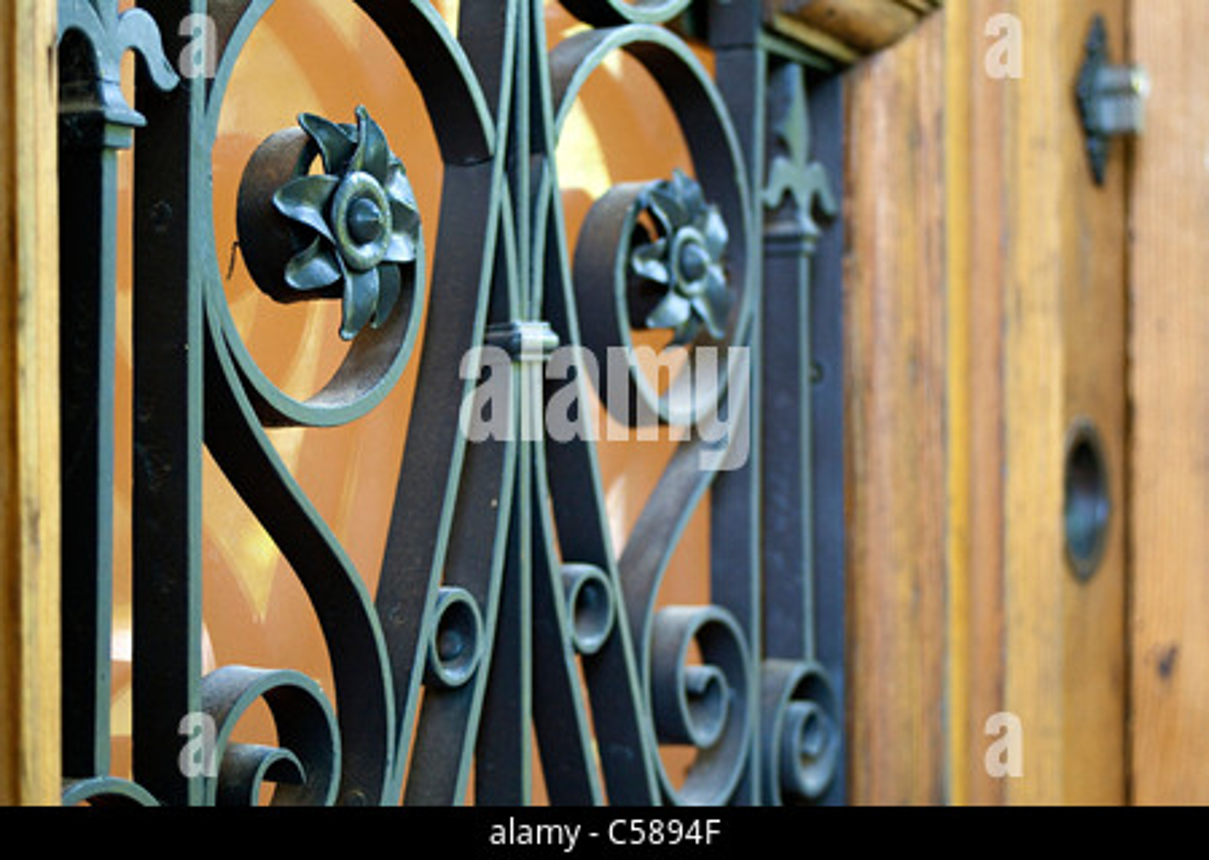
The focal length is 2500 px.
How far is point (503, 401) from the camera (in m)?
0.882
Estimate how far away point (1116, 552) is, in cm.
119.5
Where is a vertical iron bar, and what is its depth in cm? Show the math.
Pixel: (748, 477)
Endpoints: (742, 9), (742, 799)
Apparent size = 799 - 9 = 790 px
Real size ~ 32.1 cm
Depth = focal length * real size / apparent size = 2500 * 32.1 / 790 = 101.6 cm
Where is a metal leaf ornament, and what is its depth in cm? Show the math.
Pixel: (353, 221)
Endpoints: (358, 108), (361, 329)
Apparent size = sqrt((361 - 358)**2 + (329 - 108)**2) = 221 px
Real size ~ 7.2 cm
Depth = focal length * real size / apparent size = 2500 * 7.2 / 221 = 81.4 cm
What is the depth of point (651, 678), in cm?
97.3
